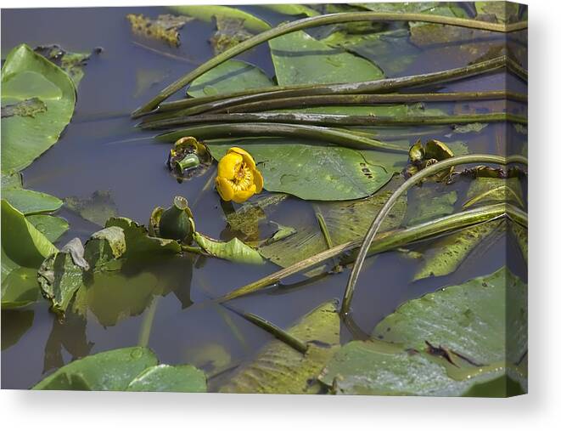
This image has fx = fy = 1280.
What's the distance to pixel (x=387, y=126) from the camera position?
About 44 inches
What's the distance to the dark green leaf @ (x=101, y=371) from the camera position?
About 43 inches
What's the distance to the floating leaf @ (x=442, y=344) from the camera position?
About 41 inches
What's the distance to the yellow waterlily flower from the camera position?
About 44 inches
